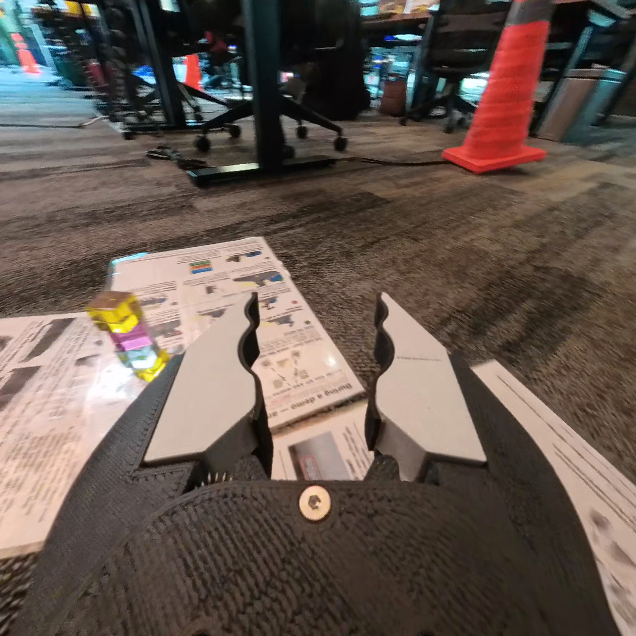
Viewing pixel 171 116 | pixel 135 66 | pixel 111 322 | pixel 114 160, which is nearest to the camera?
pixel 111 322

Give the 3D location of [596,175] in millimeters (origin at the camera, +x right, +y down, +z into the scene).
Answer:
(1242, -636, 1190)

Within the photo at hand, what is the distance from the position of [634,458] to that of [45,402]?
614 millimetres

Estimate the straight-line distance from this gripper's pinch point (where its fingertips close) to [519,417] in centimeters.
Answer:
29.3

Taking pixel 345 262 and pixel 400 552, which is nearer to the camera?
pixel 400 552

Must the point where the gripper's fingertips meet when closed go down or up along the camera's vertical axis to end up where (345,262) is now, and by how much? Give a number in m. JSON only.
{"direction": "up", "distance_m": 0.096}

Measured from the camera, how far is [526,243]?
0.631m

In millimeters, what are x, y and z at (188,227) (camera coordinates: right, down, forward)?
(-300, -211, 621)

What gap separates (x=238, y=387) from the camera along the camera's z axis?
0.079 metres

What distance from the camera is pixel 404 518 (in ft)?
0.157

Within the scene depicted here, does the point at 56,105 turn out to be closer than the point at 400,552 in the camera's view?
No

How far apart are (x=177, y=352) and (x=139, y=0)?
1.889m

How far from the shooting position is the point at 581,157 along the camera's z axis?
151.0 centimetres

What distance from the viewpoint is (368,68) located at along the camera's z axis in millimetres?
3508

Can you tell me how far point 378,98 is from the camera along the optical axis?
11.000ft

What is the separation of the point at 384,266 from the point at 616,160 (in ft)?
6.375

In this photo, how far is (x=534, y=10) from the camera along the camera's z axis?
2.850 feet

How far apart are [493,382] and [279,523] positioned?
0.364 m

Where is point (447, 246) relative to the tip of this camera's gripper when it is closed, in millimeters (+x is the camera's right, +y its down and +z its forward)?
(292, -147, 448)

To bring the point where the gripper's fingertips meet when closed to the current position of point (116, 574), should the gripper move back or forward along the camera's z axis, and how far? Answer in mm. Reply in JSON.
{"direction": "back", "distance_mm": 111}

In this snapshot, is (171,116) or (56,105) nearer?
(171,116)

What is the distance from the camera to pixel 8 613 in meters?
0.177

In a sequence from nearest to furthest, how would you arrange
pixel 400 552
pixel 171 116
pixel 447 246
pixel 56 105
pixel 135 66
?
pixel 400 552 → pixel 447 246 → pixel 171 116 → pixel 135 66 → pixel 56 105

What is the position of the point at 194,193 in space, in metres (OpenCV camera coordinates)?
(-0.365, -0.370, 0.792)

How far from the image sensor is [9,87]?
3233mm

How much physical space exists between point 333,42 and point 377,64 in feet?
10.891

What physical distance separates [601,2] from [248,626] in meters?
2.880
